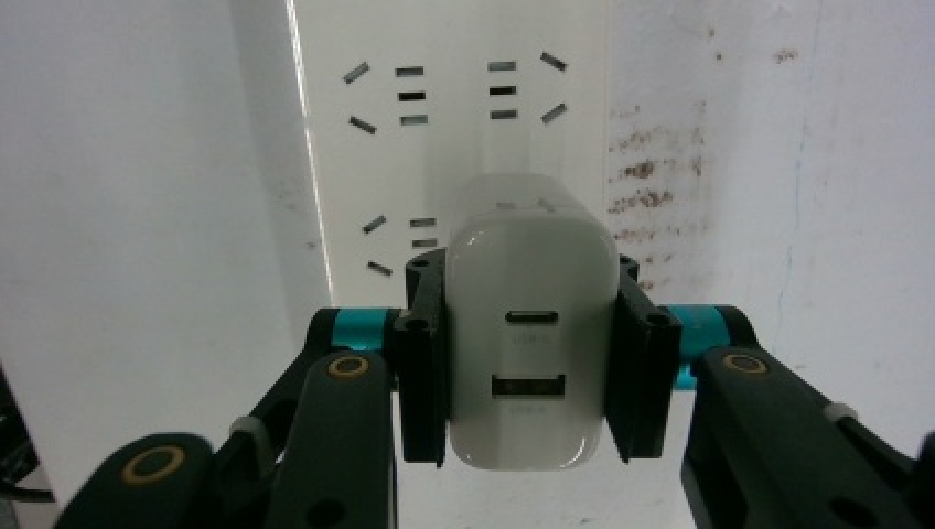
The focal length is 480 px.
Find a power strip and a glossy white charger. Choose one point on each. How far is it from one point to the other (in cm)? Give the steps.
Power strip: pixel (453, 133), depth ~ 13.5 cm
Glossy white charger: pixel (532, 340), depth ~ 8.5 cm
Gap in the image plane ~ 5.3 cm
Depth gap = 13.5 - 8.5 = 5.0 cm
Straight-line distance = sqrt(gap in the image plane**2 + depth gap**2) = sqrt(5.3**2 + 5.0**2) = 7.3 cm
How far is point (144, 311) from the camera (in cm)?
17.5
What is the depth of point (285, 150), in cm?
16.1
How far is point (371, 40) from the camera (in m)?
0.13
